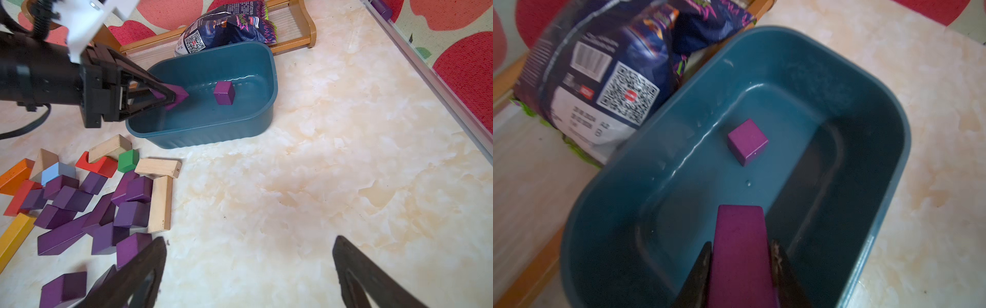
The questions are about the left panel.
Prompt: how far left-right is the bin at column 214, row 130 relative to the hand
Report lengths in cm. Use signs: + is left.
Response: 5.2

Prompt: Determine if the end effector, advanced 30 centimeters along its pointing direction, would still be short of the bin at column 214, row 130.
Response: no

